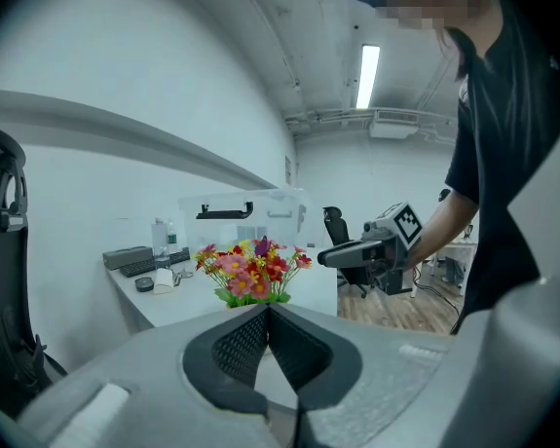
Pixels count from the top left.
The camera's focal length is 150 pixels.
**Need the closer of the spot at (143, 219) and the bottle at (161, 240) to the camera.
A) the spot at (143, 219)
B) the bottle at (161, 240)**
B)

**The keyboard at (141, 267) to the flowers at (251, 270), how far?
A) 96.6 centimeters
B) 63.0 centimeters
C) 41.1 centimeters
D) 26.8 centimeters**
B)

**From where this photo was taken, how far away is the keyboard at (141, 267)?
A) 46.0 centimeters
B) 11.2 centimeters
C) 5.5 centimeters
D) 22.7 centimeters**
A)

